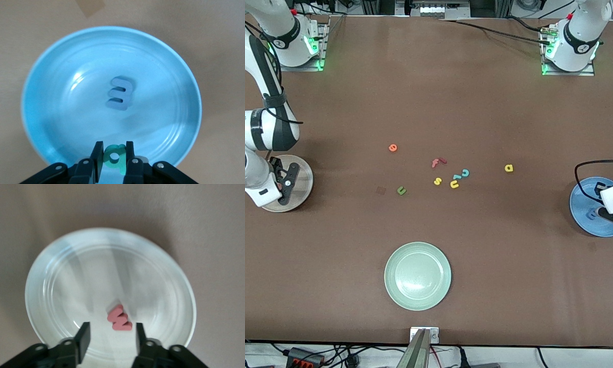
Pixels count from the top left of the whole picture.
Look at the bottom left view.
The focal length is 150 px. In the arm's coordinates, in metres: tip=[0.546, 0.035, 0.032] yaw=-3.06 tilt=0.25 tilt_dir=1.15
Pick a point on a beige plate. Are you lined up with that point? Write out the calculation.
Beige plate: pixel (76, 283)
Where the gripper would land: (116, 318)
Error right in the picture: about -0.050 m
Error up in the picture: about 0.042 m
Picture right, in the arm's axes = (cos(yaw), sin(yaw)) = (cos(-3.06), sin(-3.06)) = (-0.997, -0.082)
Picture up, in the arm's axes = (-sin(yaw), cos(yaw)) = (0.082, -0.997)
Move = error right * picture right + error up * picture up = -0.050 * (-0.997, -0.082) + 0.042 * (0.082, -0.997) = (0.053, -0.038) m
New position = tip + move = (0.546, 0.035) + (0.053, -0.038) = (0.599, -0.003) m
Length of the move = sqrt(0.053^2 + (-0.038)^2) = 0.065 m
Lined up (within 0.02 m)? 0.065 >= 0.02, so no
